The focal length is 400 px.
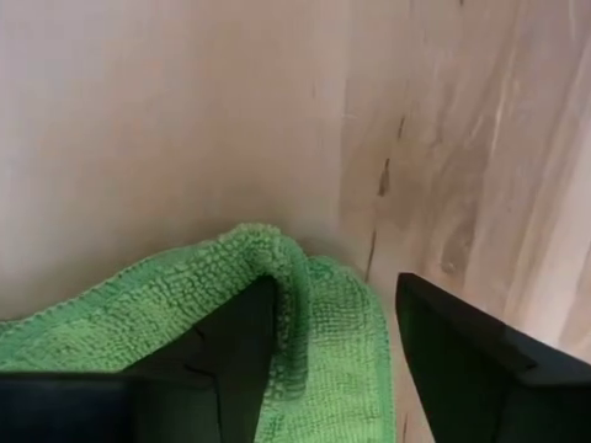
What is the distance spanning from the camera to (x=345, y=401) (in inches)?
4.66

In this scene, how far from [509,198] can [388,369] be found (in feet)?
0.201

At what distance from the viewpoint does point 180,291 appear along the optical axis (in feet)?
0.313

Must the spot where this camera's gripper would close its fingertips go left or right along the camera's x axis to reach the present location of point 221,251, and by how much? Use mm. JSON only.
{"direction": "left", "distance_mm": 30}

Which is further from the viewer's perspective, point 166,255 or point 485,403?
point 166,255

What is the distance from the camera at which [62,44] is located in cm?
8.5

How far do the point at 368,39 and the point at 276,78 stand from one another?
0.023 meters

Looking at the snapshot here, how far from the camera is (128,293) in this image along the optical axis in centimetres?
9.4

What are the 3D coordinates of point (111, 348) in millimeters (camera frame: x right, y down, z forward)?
(-45, 31, 97)

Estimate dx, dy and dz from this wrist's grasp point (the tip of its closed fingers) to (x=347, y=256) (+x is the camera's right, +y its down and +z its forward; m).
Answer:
(0.002, -0.010, 0.003)

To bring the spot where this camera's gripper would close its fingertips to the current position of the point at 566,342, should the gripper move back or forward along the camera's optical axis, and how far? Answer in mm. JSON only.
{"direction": "forward", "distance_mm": 28}

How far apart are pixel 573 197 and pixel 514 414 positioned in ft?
0.282

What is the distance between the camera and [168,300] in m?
0.096

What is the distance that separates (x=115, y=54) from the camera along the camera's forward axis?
3.41 inches

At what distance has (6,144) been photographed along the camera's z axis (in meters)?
0.089

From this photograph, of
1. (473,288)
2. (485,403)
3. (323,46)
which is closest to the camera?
(485,403)

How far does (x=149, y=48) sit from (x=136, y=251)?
49mm

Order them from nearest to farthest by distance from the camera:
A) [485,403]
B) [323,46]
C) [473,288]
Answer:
1. [485,403]
2. [323,46]
3. [473,288]

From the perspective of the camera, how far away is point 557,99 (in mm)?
105

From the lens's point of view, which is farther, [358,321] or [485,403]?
[358,321]

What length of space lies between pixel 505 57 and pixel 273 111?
6.0 cm

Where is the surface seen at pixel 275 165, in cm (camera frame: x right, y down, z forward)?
(-0.5, -1.4, 10.0)

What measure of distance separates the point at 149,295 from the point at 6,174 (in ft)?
0.139

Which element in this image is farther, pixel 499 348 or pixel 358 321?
pixel 358 321

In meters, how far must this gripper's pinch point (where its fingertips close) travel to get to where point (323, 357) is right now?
0.018

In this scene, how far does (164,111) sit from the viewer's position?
0.092 meters

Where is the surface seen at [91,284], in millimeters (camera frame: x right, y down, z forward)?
(-53, 16, 104)
